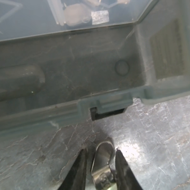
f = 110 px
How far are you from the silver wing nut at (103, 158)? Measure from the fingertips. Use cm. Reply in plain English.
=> The gap between the jaw tips and the silver wing nut at (103, 158) is about 0.7 cm.
